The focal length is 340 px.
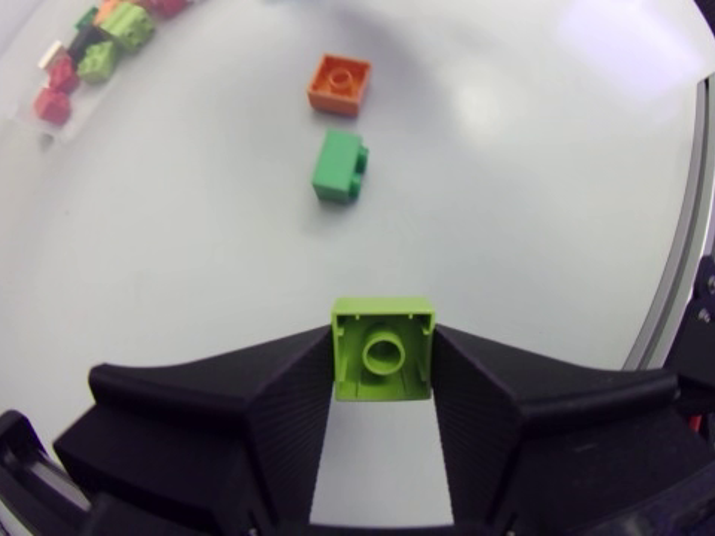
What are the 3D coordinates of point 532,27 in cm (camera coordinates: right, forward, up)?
(14.5, 20.2, 20.2)

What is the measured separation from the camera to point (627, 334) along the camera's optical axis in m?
0.19

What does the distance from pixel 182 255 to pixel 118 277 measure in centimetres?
5.8

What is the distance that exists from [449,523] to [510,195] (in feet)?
0.76

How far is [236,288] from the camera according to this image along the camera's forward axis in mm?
192

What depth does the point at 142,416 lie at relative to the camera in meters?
0.04

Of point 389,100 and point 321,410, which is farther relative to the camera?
point 389,100

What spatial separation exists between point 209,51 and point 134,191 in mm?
119

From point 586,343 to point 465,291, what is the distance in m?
0.10

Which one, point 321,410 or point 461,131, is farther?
point 461,131

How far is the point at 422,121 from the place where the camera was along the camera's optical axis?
0.20 m

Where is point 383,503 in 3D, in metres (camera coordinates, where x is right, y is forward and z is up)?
(0.014, 0.185, -0.158)

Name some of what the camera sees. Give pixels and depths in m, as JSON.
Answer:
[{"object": "lime brick", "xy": [383, 346], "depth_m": 0.108}]

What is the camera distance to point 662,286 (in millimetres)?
187

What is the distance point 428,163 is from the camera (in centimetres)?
19.6

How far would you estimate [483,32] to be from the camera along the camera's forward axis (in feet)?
0.66

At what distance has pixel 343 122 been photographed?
0.20 meters

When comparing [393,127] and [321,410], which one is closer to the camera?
[321,410]
